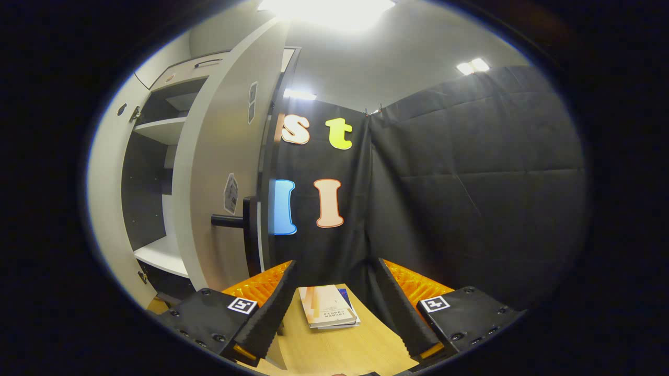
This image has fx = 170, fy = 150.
Looking through the camera, point [353, 167] is about 108.7 cm away.
The 3D distance between point [282, 180] and point [371, 154] comes to 67.2 cm.
Point [371, 154] sits 112.6 cm from the camera.
Taking point [425, 235] as the reference, point [292, 117] is farther away by 22.5 cm.
In camera coordinates, point [356, 169] has a depth of 109.8 cm.
Looking at point [282, 180] and point [382, 171], the camera sits closer to point [282, 180].
